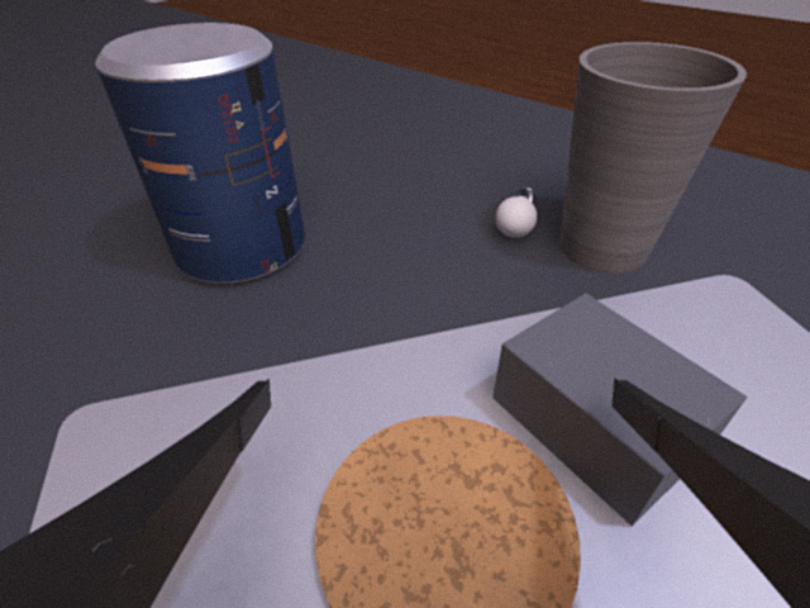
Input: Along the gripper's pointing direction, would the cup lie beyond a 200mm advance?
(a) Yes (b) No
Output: (b) No
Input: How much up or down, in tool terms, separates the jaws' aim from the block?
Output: Down 8mm.
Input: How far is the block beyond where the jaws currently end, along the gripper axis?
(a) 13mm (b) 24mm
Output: (a) 13mm
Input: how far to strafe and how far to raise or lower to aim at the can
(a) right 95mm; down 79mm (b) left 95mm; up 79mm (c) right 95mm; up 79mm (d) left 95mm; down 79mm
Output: (b) left 95mm; up 79mm
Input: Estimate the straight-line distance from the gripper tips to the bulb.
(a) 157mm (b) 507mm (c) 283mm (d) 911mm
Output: (a) 157mm
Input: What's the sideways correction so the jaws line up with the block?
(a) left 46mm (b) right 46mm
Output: (b) right 46mm
